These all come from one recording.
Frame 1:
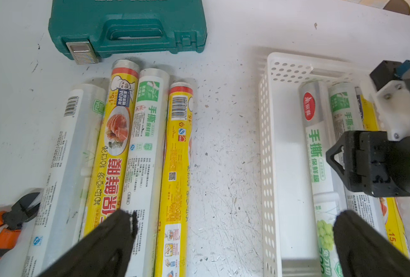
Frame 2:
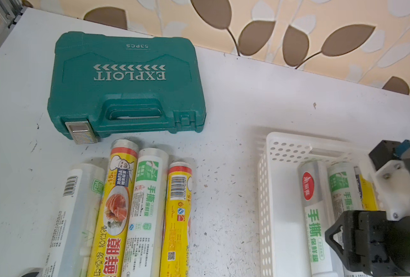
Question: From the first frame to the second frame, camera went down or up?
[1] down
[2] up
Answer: 2

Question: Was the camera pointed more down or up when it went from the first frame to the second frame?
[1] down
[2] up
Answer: 2

